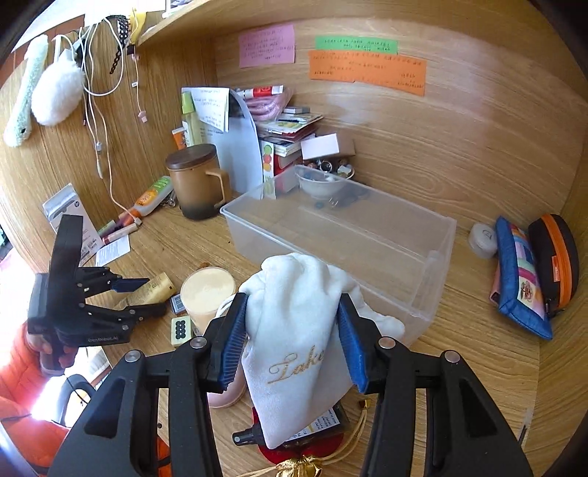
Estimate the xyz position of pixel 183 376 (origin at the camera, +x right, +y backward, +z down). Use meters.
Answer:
(-0.032, -0.055, 0.040)

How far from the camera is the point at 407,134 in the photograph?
1.022ft

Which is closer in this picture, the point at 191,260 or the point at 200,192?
the point at 191,260

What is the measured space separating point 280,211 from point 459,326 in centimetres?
31.3

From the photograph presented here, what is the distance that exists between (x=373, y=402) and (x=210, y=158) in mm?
382

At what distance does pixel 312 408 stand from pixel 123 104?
20.78 inches

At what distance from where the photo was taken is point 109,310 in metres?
0.172

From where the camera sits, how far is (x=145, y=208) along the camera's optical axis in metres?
0.385

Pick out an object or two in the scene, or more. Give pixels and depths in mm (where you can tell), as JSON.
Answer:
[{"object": "bottle", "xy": [154, 290], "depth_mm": 234}, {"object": "clear plastic bin", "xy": [434, 257]}, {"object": "white drawstring pouch", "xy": [298, 349], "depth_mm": 95}]

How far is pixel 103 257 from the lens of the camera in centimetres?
31.2

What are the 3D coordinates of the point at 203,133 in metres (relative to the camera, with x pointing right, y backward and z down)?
(-0.178, -0.399, -0.226)

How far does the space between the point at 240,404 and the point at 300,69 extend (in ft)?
1.682

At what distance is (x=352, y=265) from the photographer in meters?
0.290

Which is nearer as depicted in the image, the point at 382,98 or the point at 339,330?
the point at 339,330

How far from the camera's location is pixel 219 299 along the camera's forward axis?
18.3 centimetres

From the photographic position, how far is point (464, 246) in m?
0.302

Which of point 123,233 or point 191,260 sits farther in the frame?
point 123,233

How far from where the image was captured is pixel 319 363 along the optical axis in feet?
0.311
